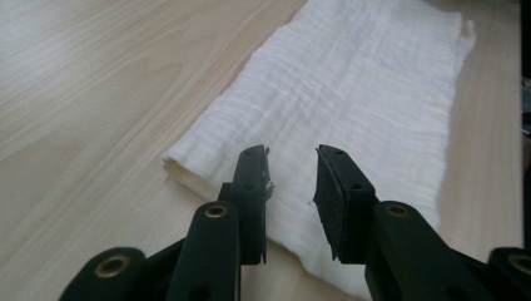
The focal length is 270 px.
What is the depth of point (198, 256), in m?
0.057
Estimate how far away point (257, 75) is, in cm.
17.1
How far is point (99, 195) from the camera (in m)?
0.134
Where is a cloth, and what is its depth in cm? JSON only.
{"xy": [343, 84], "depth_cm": 19.2}
